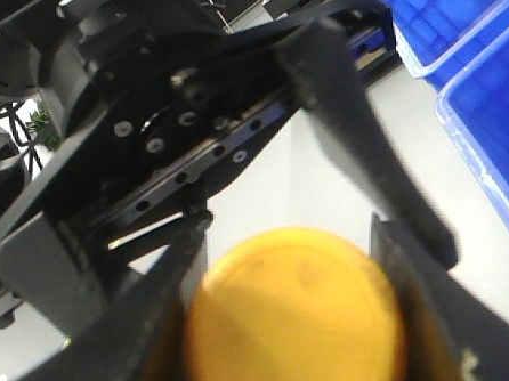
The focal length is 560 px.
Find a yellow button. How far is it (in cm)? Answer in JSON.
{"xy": [296, 319], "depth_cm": 8.9}
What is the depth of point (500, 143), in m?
0.503
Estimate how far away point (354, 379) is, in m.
0.084
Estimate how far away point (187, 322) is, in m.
0.092
